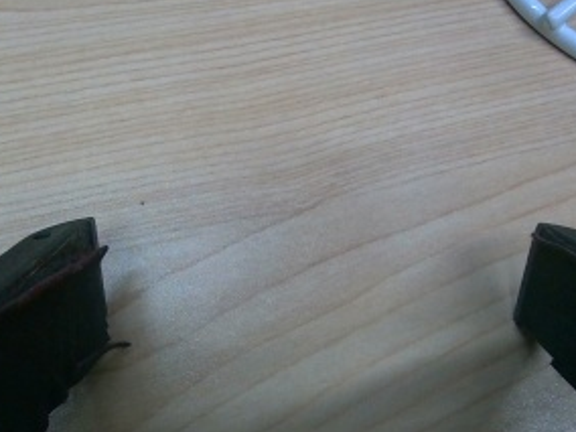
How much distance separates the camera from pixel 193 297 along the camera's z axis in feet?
0.337

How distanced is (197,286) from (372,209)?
0.048 metres

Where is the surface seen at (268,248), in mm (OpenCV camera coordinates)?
(-5, 8, 109)

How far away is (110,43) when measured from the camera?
13.7 cm

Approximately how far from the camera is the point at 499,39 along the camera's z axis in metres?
0.144

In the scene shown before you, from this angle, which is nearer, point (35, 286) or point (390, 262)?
point (35, 286)

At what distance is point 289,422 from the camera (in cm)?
9.2

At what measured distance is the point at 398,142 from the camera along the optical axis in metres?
0.125

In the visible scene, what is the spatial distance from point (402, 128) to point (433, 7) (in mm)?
53

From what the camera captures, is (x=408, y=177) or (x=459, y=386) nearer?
(x=459, y=386)

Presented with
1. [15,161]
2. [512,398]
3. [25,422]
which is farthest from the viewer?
[15,161]

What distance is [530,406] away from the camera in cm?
9.6

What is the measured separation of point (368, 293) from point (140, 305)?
54 mm

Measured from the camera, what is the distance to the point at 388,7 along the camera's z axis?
0.487 feet

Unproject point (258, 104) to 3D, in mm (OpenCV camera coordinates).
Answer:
(-9, -32, 128)

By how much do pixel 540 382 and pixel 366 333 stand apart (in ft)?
0.129

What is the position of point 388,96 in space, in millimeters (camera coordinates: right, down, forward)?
(29, -35, 132)

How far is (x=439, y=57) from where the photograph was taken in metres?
0.139

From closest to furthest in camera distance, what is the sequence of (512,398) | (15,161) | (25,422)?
1. (25,422)
2. (512,398)
3. (15,161)

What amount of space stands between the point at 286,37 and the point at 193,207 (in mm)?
66

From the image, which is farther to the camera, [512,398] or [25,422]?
[512,398]

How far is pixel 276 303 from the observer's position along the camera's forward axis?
103mm

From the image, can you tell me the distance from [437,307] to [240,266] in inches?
1.87
